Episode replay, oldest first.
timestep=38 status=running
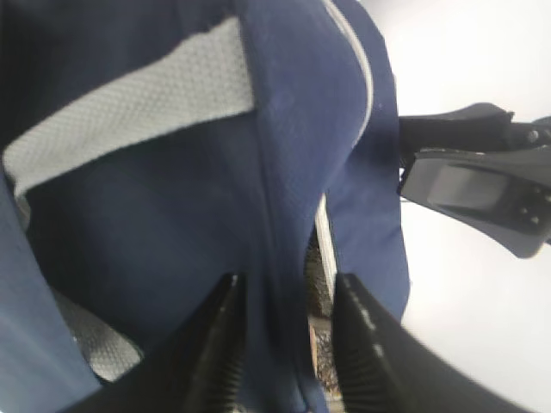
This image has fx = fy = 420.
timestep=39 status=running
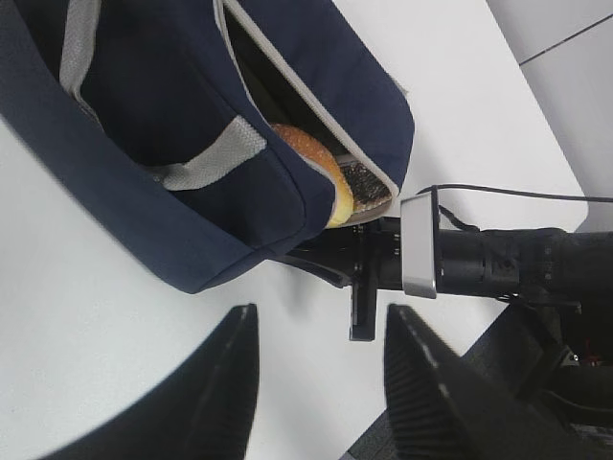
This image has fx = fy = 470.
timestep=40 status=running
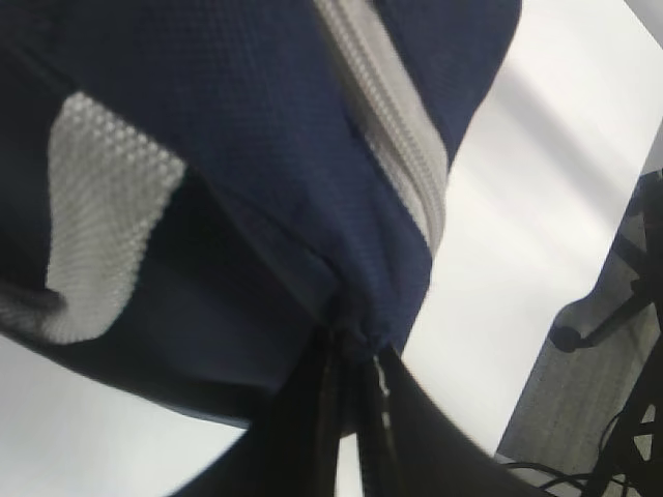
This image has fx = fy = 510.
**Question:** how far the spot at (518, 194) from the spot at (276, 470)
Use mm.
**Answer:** 383 mm

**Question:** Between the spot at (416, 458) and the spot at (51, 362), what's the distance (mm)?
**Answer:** 216 mm

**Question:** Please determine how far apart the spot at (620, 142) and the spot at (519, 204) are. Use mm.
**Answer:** 170 mm

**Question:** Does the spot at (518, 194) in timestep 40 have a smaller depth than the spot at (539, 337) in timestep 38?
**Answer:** yes

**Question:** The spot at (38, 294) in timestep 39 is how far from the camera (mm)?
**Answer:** 336 mm

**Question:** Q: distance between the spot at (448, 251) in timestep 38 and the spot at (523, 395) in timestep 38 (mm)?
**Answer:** 253 mm

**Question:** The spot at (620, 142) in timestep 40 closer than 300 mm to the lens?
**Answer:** no

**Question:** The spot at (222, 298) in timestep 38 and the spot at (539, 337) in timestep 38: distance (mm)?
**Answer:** 697 mm

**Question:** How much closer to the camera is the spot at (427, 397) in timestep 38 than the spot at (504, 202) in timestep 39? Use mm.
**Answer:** 541 mm

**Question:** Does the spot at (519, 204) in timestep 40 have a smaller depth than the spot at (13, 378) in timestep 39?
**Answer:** no

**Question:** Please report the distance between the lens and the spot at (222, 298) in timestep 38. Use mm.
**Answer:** 99 mm

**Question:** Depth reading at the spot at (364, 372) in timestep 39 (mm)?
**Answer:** 456 mm

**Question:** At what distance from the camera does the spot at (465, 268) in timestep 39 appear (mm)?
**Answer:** 320 mm

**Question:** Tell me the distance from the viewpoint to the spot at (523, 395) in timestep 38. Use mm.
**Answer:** 660 mm

